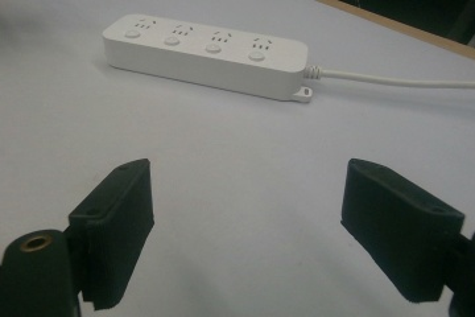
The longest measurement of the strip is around 19.2 centimeters.
